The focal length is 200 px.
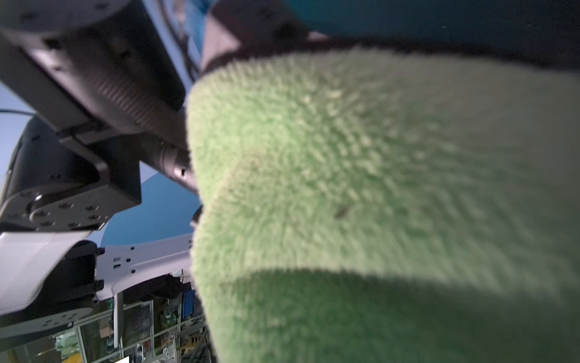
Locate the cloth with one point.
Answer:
(376,188)

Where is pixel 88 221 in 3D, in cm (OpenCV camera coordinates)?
(-18.3, 3.9, 18.5)

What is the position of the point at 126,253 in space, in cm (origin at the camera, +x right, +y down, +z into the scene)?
(-27.4, 12.1, 34.2)

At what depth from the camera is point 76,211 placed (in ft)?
0.557

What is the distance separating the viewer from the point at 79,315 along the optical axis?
0.301 meters

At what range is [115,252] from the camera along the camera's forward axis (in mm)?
335

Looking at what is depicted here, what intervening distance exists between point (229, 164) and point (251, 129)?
0.012m

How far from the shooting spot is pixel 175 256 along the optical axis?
0.384 meters

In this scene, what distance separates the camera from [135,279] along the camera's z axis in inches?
13.46

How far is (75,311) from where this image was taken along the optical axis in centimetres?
29.2

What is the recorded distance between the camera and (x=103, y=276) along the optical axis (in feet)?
1.041

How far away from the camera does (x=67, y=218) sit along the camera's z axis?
175 millimetres

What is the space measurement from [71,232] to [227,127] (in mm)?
248
